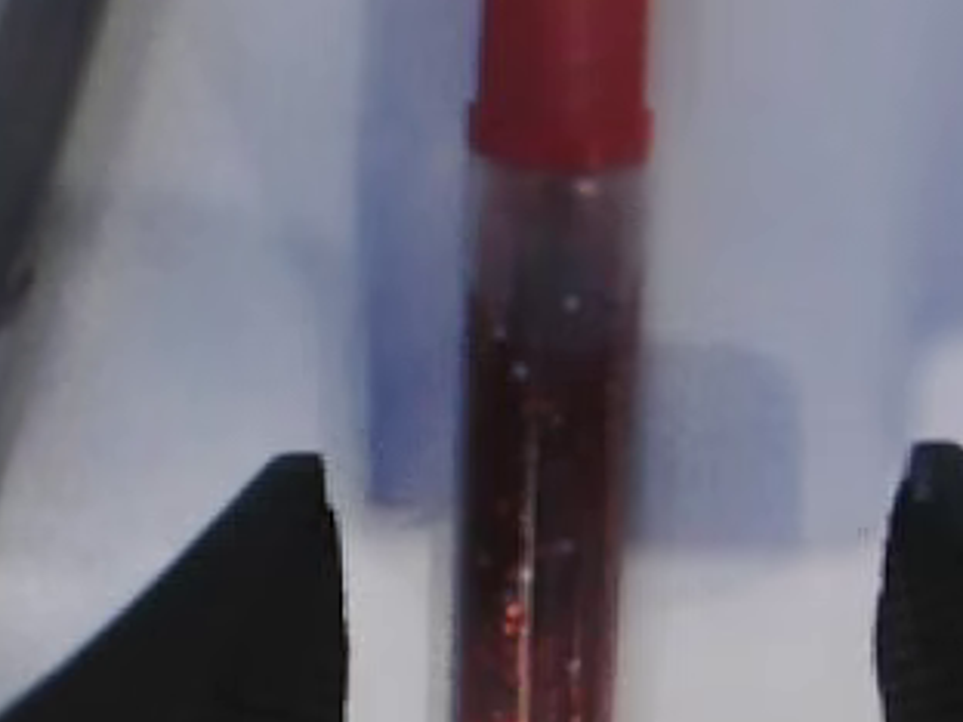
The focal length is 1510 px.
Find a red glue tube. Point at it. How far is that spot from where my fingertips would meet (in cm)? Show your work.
Where the fingertips would meet: at (604, 491), depth ≈ 12.1 cm
Red glue tube: at (560, 131), depth ≈ 10.9 cm
Forward = object depth - fingertip depth = 10.9 - 12.1 = -1.2 cm
Right of the fingertips ≈ -0.3 cm
Down from the fingertips ≈ -2.9 cm
Distance = √(forward² + right² + down²) = √((-1.2)² + (-0.3)² + (-2.9)²) = 3.2 cm
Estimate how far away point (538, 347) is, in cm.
11.7
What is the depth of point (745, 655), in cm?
13.8
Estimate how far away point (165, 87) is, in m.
0.120
